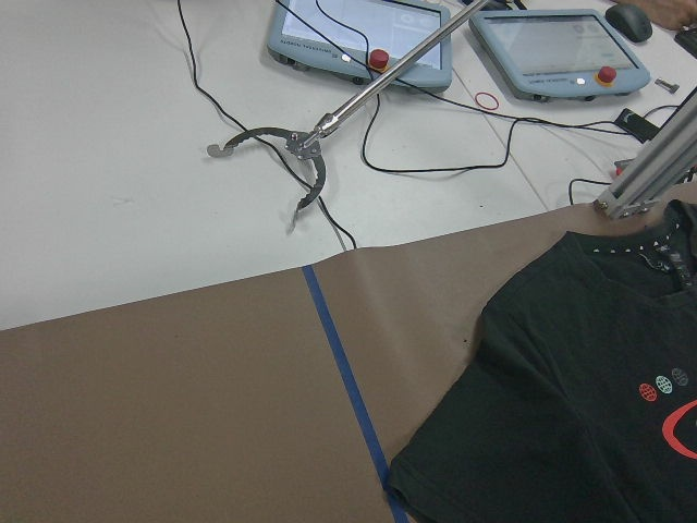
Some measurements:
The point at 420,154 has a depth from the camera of 754 millimetres.
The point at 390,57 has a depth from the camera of 812 millimetres.
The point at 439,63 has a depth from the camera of 826 millimetres.
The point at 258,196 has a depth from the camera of 655 millimetres.
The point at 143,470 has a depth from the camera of 370 millimetres.
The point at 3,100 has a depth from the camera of 661 millimetres.
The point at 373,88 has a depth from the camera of 743 millimetres.
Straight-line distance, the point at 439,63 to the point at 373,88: 156 millimetres.
